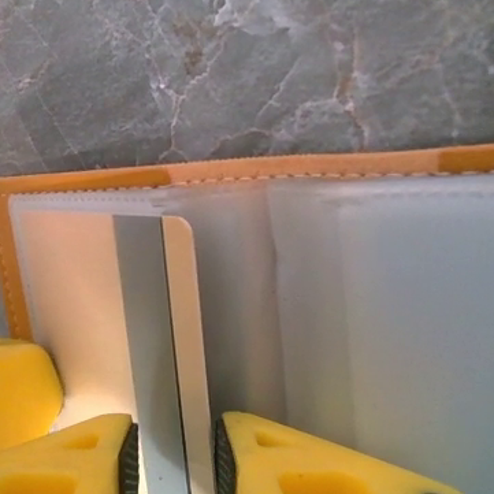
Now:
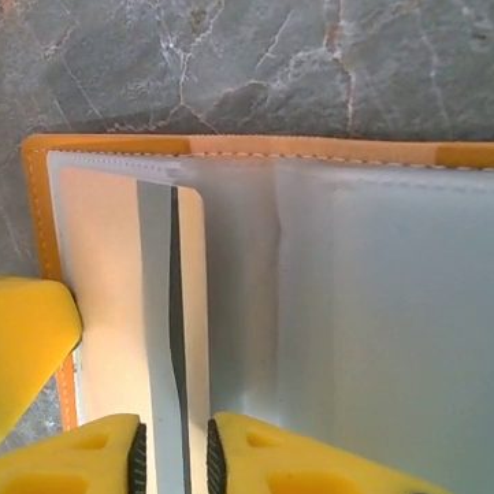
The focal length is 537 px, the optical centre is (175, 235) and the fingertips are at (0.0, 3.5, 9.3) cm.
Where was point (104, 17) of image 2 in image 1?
[87, 51]
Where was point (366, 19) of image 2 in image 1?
[382, 72]
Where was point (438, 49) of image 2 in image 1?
[461, 108]
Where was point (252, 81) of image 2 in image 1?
[253, 129]
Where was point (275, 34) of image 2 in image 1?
[280, 82]
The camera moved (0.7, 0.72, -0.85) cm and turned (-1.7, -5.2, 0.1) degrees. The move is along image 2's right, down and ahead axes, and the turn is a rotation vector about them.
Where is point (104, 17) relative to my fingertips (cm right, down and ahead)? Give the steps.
In image 1: (87, 51)
Lens distortion: small
Without the rotation = (87, 51) rotated by (1.7, 5.2, -0.1) degrees = (135, 35)
Shift in x = 135 - 104 = 31 px
Pixels from centre = 135 - 175 = -40 px
Depth = (focal length * move right - pixels from centre * move ahead) / shift = (537 * 0.7 - (-40) * (-0.85)) / 31 = (375.9 - 34) / 31 = 341.9 / 31 = 11.0 cm
Right of the camera = (x - centre x) * depth / focal length = (104 - 175) * 11.0 / 537 = -1.5 cm
Down from the camera = (y - centre y) * depth / focal length = (17 - 235) * 11.0 / 537 = -4.5 cm
Offset = (right, down, depth) - fingertips = (-1.5, -4.5, 11.0) - (0.0, 3.5, 9.3) = (-1.5, -8.0, 1.7) cm
Would the fingertips close on that exact spot? no
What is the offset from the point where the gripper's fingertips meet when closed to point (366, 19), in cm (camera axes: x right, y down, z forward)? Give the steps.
In image 1: (382, 72)
Lens distortion: small
Without the rotation = (382, 72) rotated by (1.7, 5.2, -0.1) degrees = (442, 47)
Shift in x = 442 - 366 = 76 px
Pixels from centre = 442 - 175 = 267 px
Depth = (focal length * move right - pixels from centre * move ahead) / shift = (537 * 0.7 - 267 * (-0.85)) / 76 = (375.9 - (-226.95)) / 76 = 602.85 / 76 = 7.9 cm
Right of the camera = (x - centre x) * depth / focal length = (366 - 175) * 7.9 / 537 = 2.8 cm
Down from the camera = (y - centre y) * depth / focal length = (19 - 235) * 7.9 / 537 = -3.2 cm
Offset = (right, down, depth) - fingertips = (2.8, -3.2, 7.9) - (0.0, 3.5, 9.3) = (2.8, -6.7, -1.4) cm
Would the fingertips close on that exact spot? no
